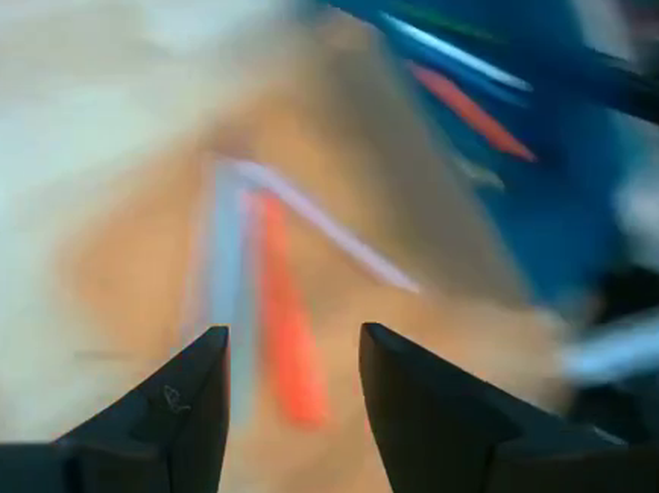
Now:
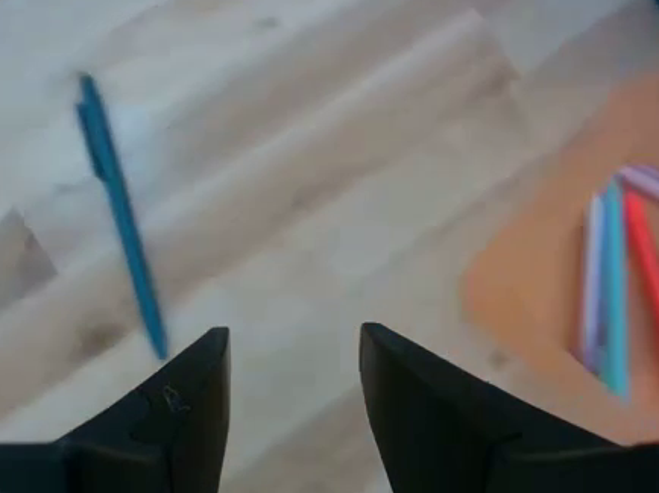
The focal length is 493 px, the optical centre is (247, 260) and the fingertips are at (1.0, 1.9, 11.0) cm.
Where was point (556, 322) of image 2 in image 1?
[157, 318]
